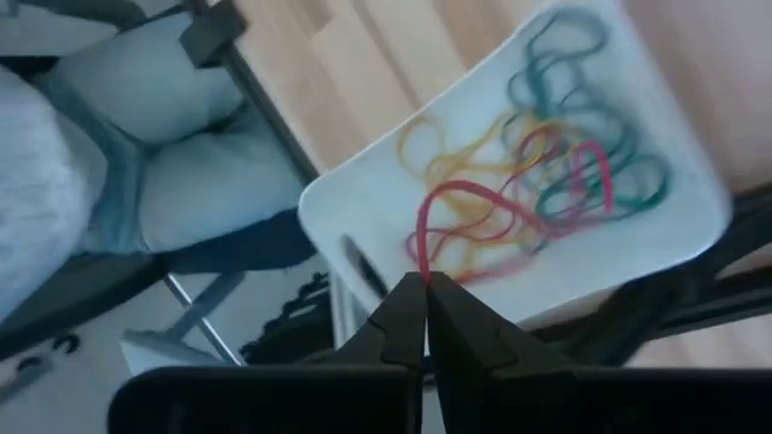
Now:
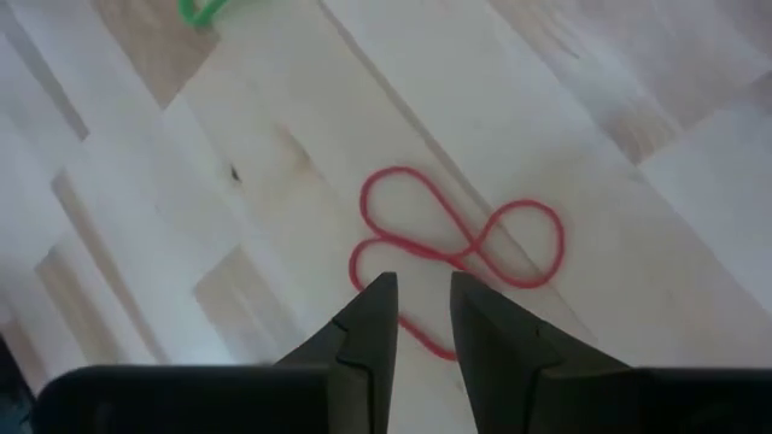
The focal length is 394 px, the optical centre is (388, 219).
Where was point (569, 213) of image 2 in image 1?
out of view
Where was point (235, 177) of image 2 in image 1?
out of view
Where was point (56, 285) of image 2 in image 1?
out of view
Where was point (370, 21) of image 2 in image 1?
out of view
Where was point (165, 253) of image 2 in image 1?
out of view
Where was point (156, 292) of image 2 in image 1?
out of view
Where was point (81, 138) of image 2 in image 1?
out of view
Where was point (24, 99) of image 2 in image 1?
out of view
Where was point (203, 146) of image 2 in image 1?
out of view
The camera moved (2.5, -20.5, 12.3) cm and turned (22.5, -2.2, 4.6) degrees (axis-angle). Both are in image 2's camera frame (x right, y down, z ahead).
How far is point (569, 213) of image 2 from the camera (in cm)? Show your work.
In image 1: out of view, so can't triangulate
Depth by eye ≈ 13.2 cm
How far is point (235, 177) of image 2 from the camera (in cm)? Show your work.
In image 1: out of view, so can't triangulate
Depth by eye ≈ 17.5 cm
